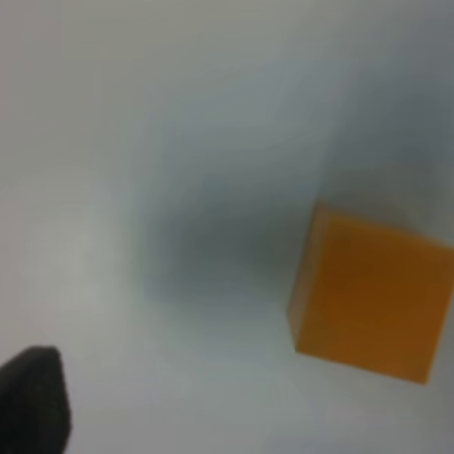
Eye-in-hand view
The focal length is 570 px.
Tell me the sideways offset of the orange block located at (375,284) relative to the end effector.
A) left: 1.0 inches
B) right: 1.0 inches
B) right: 1.0 inches
